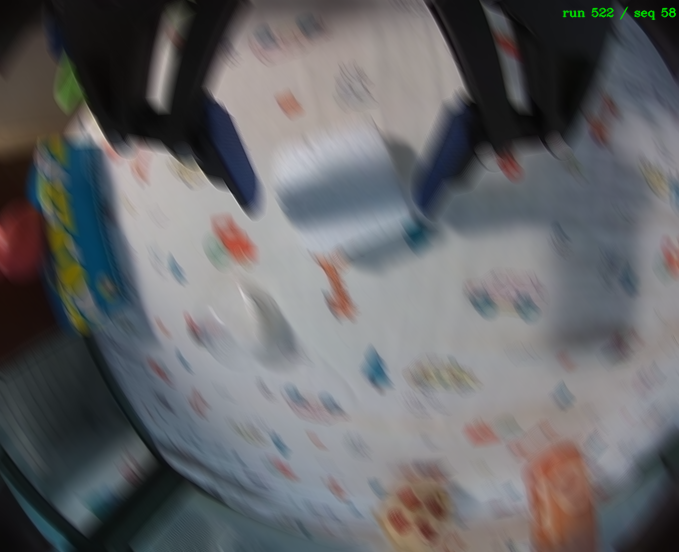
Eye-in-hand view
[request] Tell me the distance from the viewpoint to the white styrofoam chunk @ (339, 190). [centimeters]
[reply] 12.3 centimetres.
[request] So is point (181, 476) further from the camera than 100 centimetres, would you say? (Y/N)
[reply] N.
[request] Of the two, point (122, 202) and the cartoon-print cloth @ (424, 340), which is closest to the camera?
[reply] The cartoon-print cloth @ (424, 340).
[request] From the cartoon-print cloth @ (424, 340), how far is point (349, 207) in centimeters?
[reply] 9.6 centimetres.
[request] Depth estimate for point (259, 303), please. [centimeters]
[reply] 18.8 centimetres.
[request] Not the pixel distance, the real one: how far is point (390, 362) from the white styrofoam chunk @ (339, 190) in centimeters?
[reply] 11.8 centimetres.
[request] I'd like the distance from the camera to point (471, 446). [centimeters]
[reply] 17.7 centimetres.
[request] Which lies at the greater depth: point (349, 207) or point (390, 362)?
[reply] Point (390, 362).
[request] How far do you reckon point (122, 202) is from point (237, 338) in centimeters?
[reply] 20.0 centimetres.
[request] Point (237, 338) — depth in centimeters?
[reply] 20.3 centimetres.
